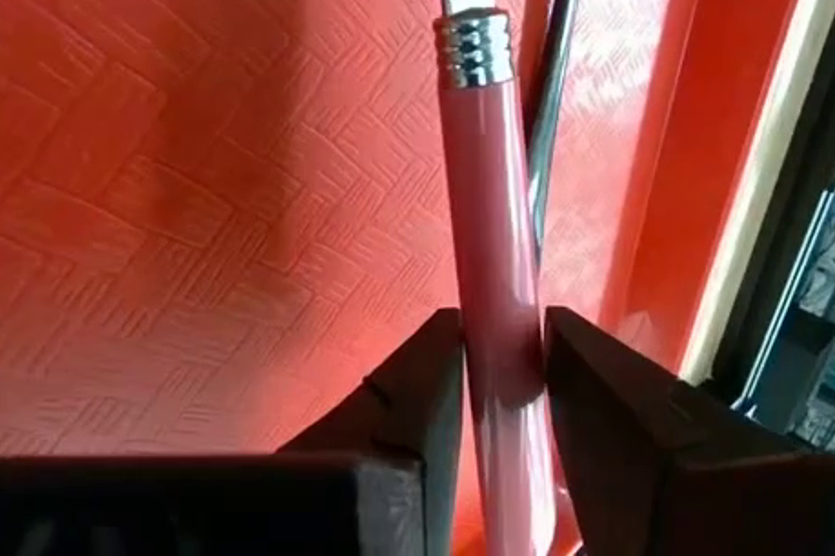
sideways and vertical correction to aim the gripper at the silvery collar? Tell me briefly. Just 0.8 centimetres to the left and 5.1 centimetres up.
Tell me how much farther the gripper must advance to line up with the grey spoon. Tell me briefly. 2.7 centimetres along the approach axis.
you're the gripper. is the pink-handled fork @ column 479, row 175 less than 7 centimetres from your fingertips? Yep
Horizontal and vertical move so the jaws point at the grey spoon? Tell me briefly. That's 1.0 centimetres to the right and 5.6 centimetres up.
